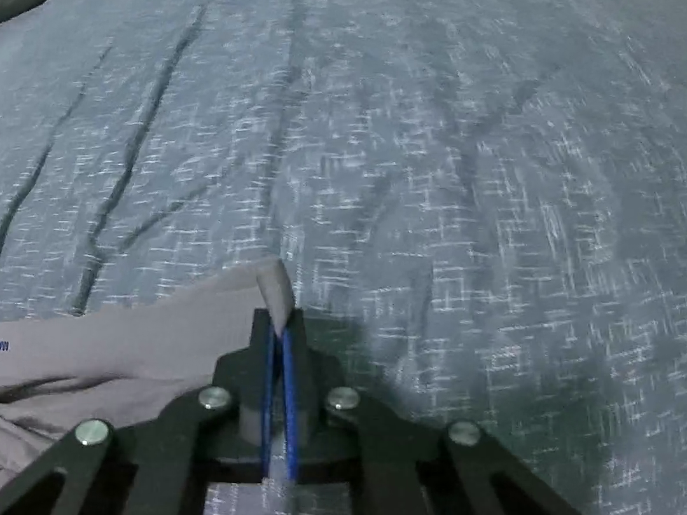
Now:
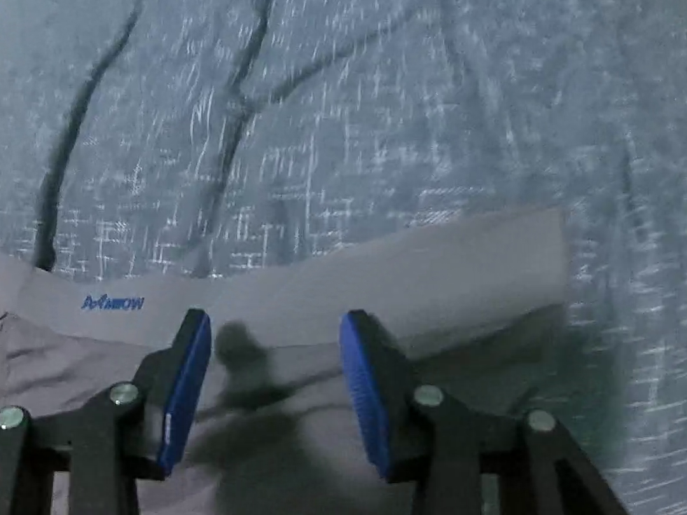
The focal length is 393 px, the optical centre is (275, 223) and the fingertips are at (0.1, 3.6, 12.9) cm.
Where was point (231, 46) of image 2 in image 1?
[98, 198]
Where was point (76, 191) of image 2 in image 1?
out of view
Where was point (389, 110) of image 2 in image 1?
[196, 265]
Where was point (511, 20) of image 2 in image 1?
[338, 154]
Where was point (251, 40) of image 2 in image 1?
[113, 191]
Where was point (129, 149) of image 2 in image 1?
[27, 281]
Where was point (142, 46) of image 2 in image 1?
[47, 185]
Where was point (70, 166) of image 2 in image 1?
out of view
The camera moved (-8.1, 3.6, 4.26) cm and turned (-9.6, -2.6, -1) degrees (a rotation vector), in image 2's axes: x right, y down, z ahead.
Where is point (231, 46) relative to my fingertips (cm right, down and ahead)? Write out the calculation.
Match in image 1: (98, 198)
Lens distortion: too large to triangulate
Estimated depth ≈ 20.0 cm
Right of the camera ≈ -2.4 cm
Down from the camera ≈ -9.7 cm
From the fingertips = (right, down, depth) − fingertips = (-2.4, -9.7, 20.0) − (0.1, 3.6, 12.9) = (-2.5, -13.3, 7.1) cm
Would the fingertips close on that exact spot? no
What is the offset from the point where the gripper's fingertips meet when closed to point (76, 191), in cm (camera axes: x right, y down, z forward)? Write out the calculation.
Match in image 1: out of view, so can't triangulate
Estimated depth ≈ 19.2 cm
Right of the camera ≈ -10.8 cm
Down from the camera ≈ -1.7 cm
From the fingertips = (right, down, depth) − fingertips = (-10.8, -1.7, 19.2) − (0.1, 3.6, 12.9) = (-10.9, -5.3, 6.3) cm
Would the fingertips close on that exact spot? no
